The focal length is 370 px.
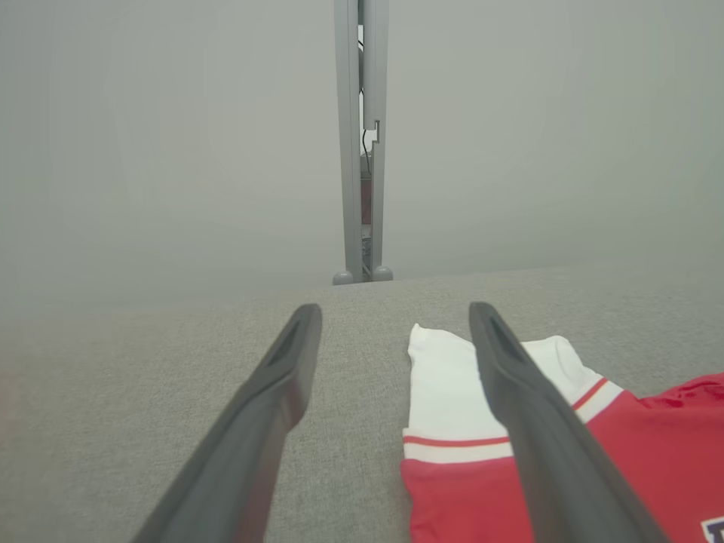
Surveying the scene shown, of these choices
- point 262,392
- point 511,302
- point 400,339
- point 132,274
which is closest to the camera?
point 262,392

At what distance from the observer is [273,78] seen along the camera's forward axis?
54.9 centimetres

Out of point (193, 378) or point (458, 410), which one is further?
point (193, 378)

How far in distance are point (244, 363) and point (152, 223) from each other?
1.444 feet

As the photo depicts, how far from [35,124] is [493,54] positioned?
2.164 feet

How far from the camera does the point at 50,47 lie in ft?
1.648

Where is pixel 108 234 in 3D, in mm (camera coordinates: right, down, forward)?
(-399, -58, 622)

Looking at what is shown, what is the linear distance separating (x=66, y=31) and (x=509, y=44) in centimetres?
60.2

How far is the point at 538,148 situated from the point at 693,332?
0.435 meters

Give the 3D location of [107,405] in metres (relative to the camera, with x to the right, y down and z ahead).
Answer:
(-0.168, 0.089, 0.254)

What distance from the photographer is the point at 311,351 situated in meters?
0.091

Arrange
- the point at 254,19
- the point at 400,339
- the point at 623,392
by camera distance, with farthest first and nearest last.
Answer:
the point at 254,19 → the point at 400,339 → the point at 623,392

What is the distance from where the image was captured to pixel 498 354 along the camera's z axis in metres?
0.081

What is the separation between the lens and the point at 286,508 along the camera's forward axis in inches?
7.22

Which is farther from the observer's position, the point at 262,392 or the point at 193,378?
the point at 193,378

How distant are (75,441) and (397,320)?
23.4 cm

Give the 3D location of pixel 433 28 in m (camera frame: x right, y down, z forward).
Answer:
(0.103, -0.355, 0.544)

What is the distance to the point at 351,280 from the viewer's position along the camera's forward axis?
0.719 meters

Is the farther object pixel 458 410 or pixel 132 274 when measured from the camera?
pixel 132 274

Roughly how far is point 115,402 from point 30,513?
0.250 feet

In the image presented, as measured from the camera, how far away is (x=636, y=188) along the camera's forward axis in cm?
68.5

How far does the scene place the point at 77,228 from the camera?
0.612 metres

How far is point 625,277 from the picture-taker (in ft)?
1.338
